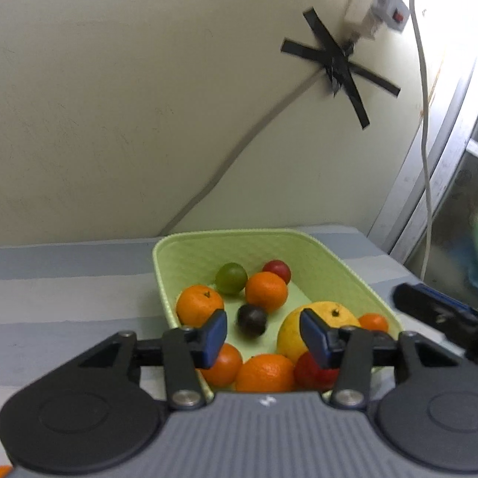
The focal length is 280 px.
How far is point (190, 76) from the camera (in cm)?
22.8
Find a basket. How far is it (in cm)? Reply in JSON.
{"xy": [349, 273], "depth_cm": 25.5}
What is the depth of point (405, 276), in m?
0.399
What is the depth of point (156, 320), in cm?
21.0
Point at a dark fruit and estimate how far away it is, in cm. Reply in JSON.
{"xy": [251, 321], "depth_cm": 21.1}
